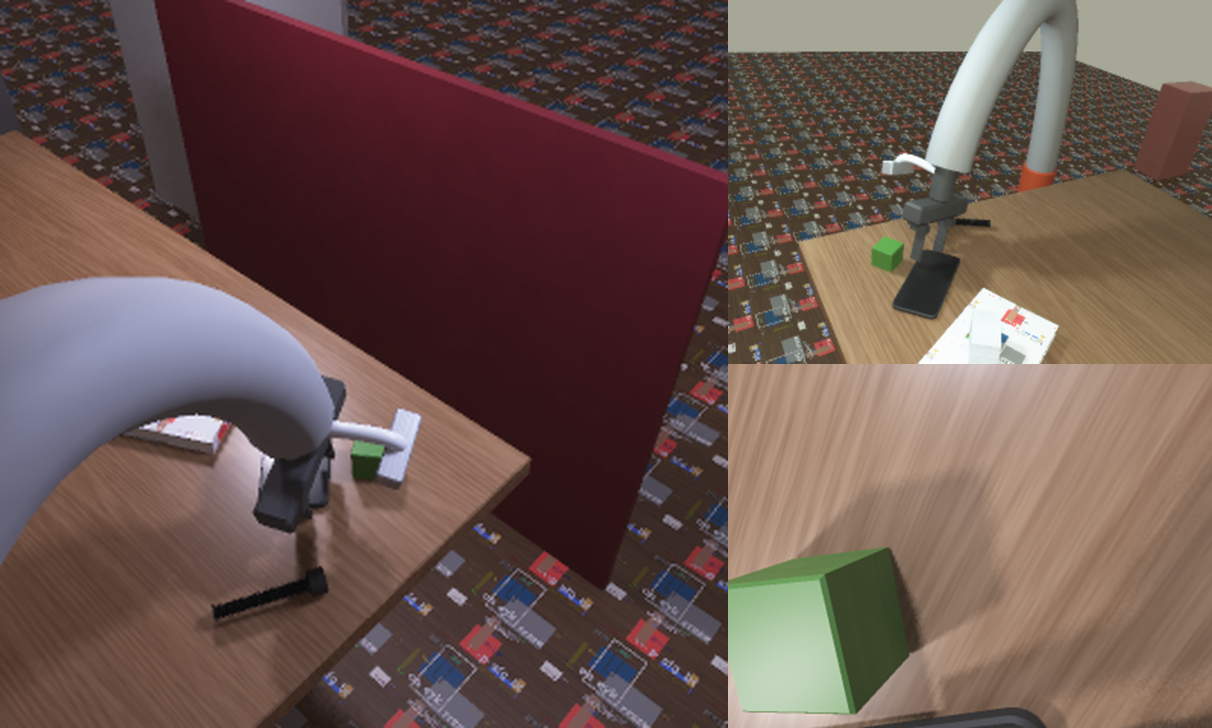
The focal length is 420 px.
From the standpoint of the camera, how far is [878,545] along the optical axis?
0.140 metres

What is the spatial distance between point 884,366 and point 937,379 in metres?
0.018

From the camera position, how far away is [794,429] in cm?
14.0

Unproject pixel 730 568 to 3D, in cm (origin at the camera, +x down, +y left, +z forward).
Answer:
(0.9, 9.4, 15.9)

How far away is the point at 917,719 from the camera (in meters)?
0.149

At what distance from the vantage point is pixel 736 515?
0.153 meters

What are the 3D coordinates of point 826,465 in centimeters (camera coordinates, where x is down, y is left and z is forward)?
(-2.7, 4.8, 14.0)

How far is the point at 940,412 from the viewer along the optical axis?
4.98 inches

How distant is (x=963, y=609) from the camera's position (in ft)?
0.448

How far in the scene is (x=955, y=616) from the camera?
5.42 inches

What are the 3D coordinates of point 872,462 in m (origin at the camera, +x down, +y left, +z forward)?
(-0.027, 0.032, 0.135)

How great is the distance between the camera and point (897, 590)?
141 millimetres

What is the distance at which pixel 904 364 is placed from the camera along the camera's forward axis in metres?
0.127
